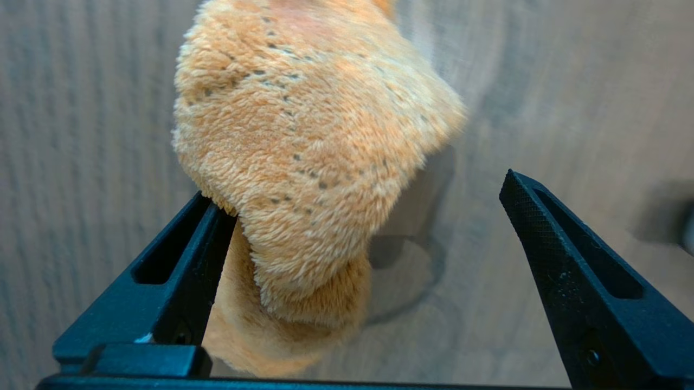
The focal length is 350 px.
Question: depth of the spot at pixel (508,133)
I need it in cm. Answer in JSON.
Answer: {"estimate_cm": 13.5}

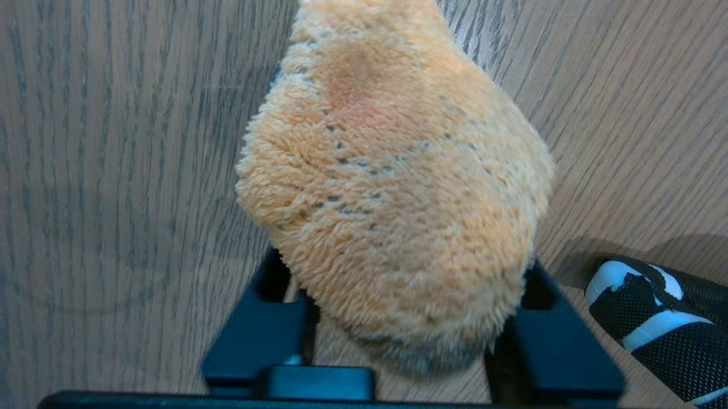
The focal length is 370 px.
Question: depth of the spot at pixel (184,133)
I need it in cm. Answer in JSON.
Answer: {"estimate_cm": 19.5}

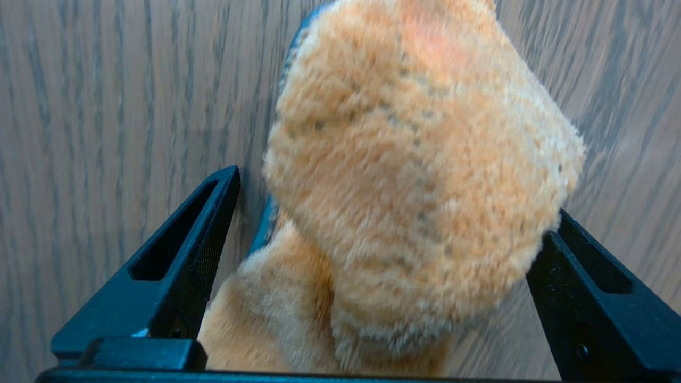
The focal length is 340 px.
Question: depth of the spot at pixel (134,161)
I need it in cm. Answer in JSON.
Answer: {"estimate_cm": 11.8}

